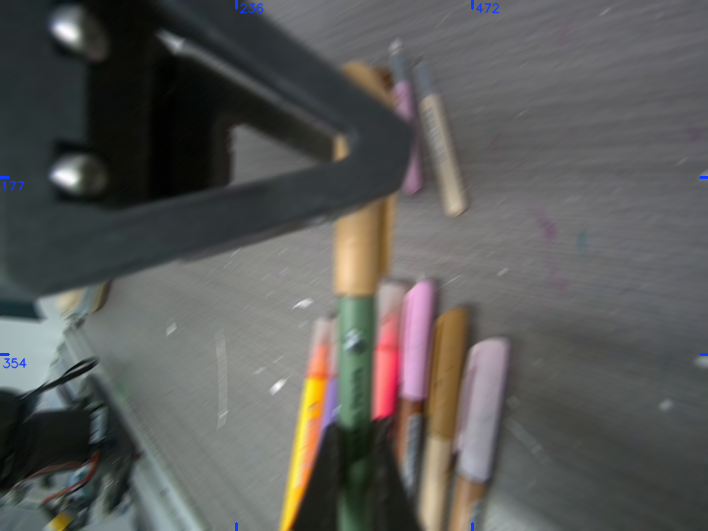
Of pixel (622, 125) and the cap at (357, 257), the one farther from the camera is pixel (622, 125).
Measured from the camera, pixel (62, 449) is 32.2 centimetres away.
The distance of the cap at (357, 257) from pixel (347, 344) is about 2.1 centimetres.
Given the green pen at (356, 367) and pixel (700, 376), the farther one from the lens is pixel (700, 376).
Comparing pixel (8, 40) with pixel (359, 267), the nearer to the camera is pixel (8, 40).
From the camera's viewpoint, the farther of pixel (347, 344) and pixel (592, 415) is pixel (592, 415).
